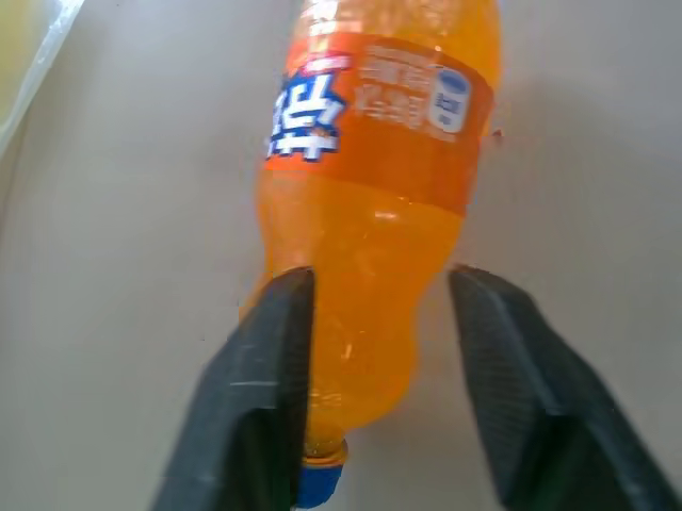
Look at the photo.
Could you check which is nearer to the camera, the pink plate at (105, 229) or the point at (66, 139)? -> no pink plate in view
